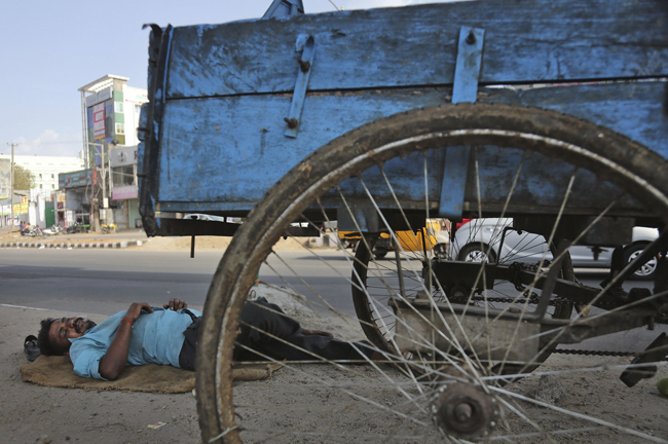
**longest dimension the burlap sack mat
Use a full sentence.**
In real life, the burlap sack mat is about 105 cm long.

